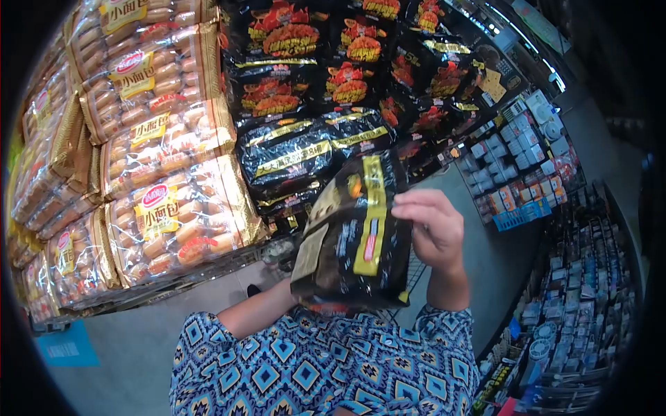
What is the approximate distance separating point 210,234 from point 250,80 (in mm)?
314

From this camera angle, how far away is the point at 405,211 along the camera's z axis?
224mm

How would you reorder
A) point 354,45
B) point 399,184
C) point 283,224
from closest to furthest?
1. point 399,184
2. point 354,45
3. point 283,224

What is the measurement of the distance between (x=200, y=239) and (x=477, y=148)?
2.781m

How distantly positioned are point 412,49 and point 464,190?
251.3 cm

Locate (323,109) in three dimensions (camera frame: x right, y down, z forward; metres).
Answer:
(-0.019, -0.257, 0.518)

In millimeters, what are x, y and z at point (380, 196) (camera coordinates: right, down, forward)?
(65, -15, 275)

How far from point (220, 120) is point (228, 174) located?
12.0cm

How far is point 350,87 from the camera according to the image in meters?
0.510

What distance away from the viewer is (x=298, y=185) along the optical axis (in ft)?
1.838

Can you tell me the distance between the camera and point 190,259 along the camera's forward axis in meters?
0.336

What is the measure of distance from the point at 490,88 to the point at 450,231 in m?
0.727

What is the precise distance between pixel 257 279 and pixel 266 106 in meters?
1.216

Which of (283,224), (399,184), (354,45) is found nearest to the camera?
(399,184)

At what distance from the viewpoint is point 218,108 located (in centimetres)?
38.1

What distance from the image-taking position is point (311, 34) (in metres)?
0.319

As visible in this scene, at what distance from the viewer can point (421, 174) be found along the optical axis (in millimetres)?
946

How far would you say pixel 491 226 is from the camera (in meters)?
2.182

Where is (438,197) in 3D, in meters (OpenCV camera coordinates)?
(0.120, -0.011, 0.217)

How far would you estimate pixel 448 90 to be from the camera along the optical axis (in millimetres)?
477

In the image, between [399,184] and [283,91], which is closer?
[399,184]
